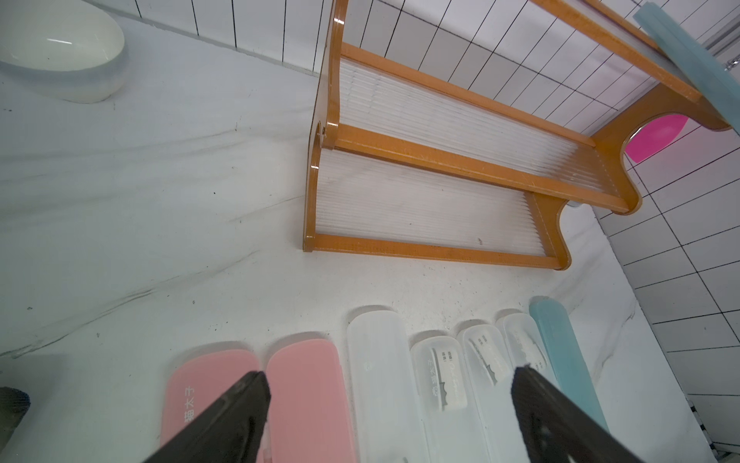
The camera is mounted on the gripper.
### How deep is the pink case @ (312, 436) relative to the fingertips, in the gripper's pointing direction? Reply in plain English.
About 8.0 cm along the axis.

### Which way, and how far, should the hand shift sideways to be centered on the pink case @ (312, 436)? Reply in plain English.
About 6.8 cm left.

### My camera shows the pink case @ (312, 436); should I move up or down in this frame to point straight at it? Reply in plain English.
Should be down.

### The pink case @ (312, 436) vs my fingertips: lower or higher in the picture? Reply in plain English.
In the picture, the pink case @ (312, 436) appears lower than the fingertips.

